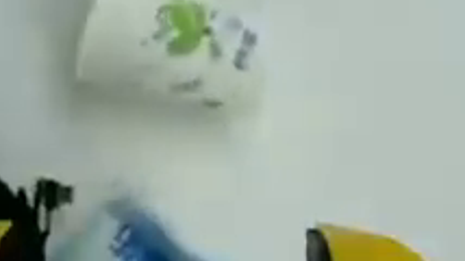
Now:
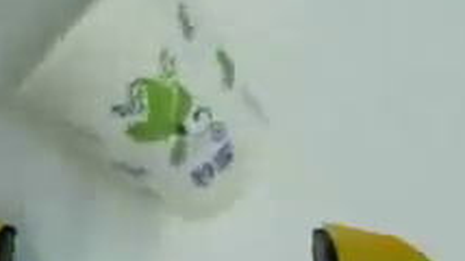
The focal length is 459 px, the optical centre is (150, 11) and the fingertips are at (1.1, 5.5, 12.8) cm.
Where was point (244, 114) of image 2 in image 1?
[249, 12]
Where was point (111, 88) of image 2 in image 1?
[141, 30]
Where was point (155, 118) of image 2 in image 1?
[183, 31]
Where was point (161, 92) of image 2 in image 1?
[179, 10]
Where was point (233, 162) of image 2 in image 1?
[257, 40]
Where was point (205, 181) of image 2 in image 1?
[244, 65]
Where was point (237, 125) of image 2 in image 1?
[247, 17]
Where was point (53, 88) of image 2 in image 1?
[96, 53]
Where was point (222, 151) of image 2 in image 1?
[246, 35]
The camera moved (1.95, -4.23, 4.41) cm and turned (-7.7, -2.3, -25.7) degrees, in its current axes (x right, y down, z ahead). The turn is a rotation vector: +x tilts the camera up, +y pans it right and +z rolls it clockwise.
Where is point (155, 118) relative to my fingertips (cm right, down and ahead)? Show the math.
Match in image 1: (183, 31)
Lens distortion: small
Without the rotation = (183, 31) rotated by (7.7, 2.3, 25.7) degrees = (203, -12)
Disparity in y = -12 - 118 = -130 px
Pixels from centre = -12 - 11 = -23 px
Depth = (focal length * move down - pixels from centre * move ahead) / disparity = (459 * (-4.23) - (-23) * 4.41) / (-130) = (-1941.57 - (-101.43)) / (-130) = -1840.14 / (-130) = 14.2 cm
Right of the camera = (x - centre x) * depth / focal length = (155 - 150) * 14.2 / 459 = 0.2 cm
Down from the camera = (y - centre y) * depth / focal length = (118 - 11) * 14.2 / 459 = 3.3 cm
From the fingertips = (right, down, depth) - fingertips = (0.2, 3.3, 14.2) - (1.1, 5.5, 12.8) = (-0.9, -2.2, 1.4) cm
Between the fingers? no
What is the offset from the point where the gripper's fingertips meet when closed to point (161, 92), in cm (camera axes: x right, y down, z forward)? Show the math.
Match in image 1: (179, 10)
Lens distortion: small
Without the rotation = (179, 10) rotated by (7.7, 2.3, 25.7) degrees = (208, -33)
Disparity in y = -33 - 92 = -125 px
Pixels from centre = -33 - 11 = -44 px
Depth = (focal length * move down - pixels from centre * move ahead) / disparity = (459 * (-4.23) - (-44) * 4.41) / (-125) = (-1941.57 - (-194.04)) / (-125) = -1747.53 / (-125) = 14.0 cm
Right of the camera = (x - centre x) * depth / focal length = (161 - 150) * 14.0 / 459 = 0.3 cm
Down from the camera = (y - centre y) * depth / focal length = (92 - 11) * 14.0 / 459 = 2.5 cm
From the fingertips = (right, down, depth) - fingertips = (0.3, 2.5, 14.0) - (1.1, 5.5, 12.8) = (-0.8, -3.0, 1.2) cm
Between the fingers? no
